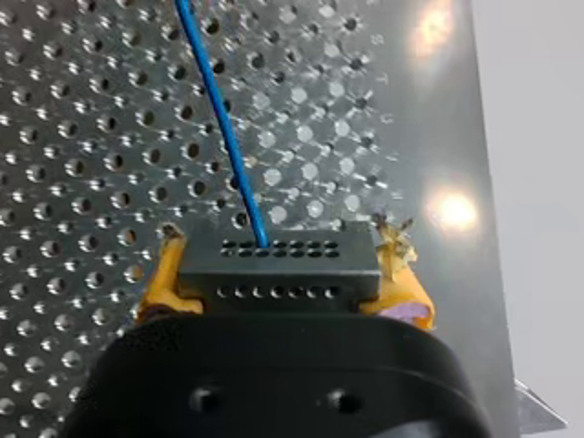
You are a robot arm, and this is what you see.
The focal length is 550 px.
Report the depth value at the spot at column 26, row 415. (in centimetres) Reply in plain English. Maybe 29.3 cm.
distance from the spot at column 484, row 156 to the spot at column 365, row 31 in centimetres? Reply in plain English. roughly 9.3 cm
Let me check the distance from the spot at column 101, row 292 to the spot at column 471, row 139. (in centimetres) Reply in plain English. About 21.7 cm.
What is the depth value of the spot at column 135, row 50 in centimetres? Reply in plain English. Maybe 29.2 cm.
